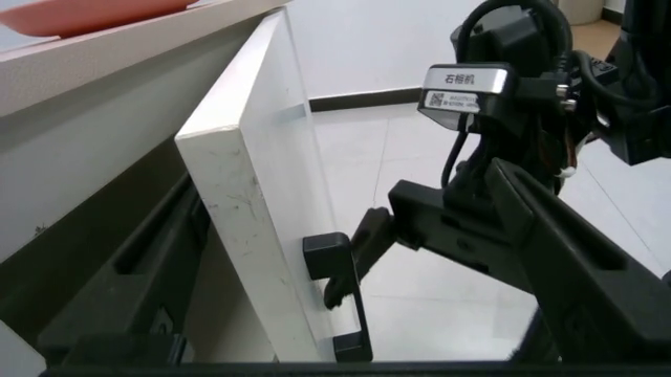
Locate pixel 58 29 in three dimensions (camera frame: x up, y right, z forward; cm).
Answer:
(9.8, -16.4, 20.3)

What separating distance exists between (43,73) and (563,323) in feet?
0.72

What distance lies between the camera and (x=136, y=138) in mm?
262

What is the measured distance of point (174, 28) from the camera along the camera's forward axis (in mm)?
232

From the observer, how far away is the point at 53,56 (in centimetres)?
15.5

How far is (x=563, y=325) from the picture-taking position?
0.09 metres

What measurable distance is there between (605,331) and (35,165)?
254mm

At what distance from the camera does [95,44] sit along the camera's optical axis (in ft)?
0.57

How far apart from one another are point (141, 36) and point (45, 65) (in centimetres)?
6.5

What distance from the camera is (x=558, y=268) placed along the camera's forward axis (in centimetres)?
9.4

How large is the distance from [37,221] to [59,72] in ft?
0.28

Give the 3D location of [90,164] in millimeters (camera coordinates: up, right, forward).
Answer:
(19, -158, 223)

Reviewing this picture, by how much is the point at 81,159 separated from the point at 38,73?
0.08 m

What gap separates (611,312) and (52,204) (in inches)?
10.15

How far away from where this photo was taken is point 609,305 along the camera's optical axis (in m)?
0.08

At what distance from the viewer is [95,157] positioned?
8.92 inches

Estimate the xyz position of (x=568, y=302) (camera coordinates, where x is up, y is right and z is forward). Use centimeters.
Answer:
(-2.9, 6.2, 9.1)

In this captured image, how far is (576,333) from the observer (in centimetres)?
8.8
